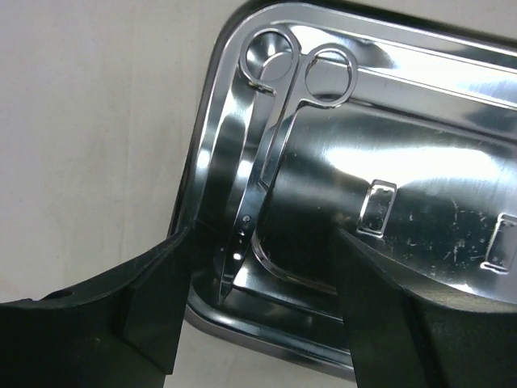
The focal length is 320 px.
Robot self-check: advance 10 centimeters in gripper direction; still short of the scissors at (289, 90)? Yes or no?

no

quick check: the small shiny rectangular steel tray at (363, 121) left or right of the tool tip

right

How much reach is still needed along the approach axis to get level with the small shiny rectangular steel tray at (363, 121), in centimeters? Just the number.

3.9

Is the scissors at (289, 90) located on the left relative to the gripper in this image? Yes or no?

no

